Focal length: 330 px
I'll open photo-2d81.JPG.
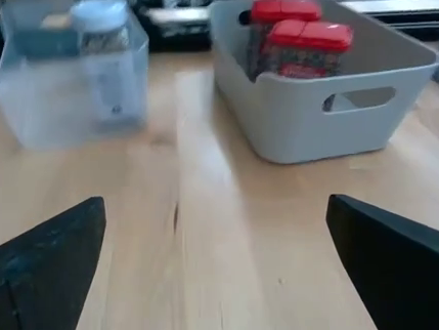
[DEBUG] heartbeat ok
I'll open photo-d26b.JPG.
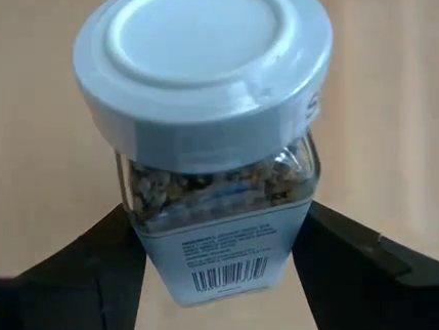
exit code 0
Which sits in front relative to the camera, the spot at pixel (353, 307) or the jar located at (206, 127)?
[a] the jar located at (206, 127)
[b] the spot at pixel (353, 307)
a
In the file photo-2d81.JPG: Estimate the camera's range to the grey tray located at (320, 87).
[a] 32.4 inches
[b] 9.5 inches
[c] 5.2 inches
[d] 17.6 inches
b
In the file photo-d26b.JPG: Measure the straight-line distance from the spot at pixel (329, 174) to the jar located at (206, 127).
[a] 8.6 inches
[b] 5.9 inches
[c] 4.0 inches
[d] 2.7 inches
b
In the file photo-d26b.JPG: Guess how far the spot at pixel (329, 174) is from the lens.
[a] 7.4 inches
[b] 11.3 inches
a
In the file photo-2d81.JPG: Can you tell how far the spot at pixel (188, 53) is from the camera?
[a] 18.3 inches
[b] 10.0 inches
a
